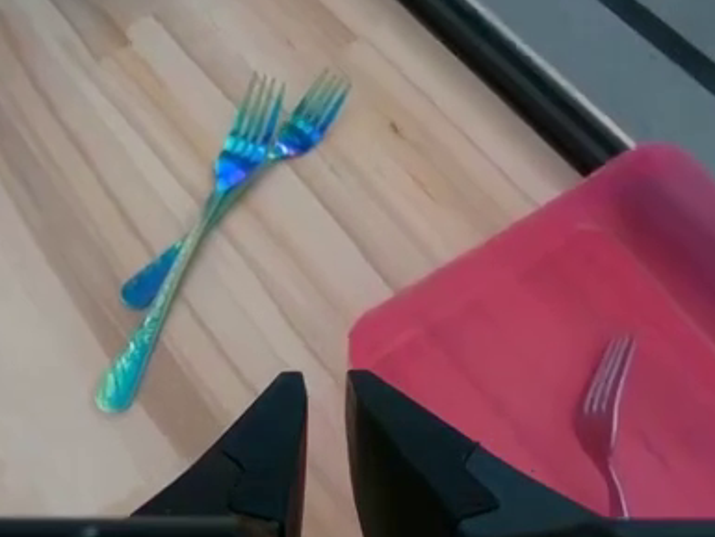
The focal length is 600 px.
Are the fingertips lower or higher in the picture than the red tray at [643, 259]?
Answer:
lower
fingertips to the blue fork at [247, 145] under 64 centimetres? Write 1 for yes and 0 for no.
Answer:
1
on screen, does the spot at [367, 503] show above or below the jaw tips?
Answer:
below
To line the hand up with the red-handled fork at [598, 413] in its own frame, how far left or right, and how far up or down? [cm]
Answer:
15.1 centimetres to the right; 10.7 centimetres down
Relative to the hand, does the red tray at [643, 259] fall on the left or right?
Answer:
right
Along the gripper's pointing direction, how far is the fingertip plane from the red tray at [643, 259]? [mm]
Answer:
212 millimetres
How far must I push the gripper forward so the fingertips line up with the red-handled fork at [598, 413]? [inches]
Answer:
6.4 inches
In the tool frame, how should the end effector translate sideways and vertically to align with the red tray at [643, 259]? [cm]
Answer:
18.8 centimetres to the right; 4.2 centimetres down
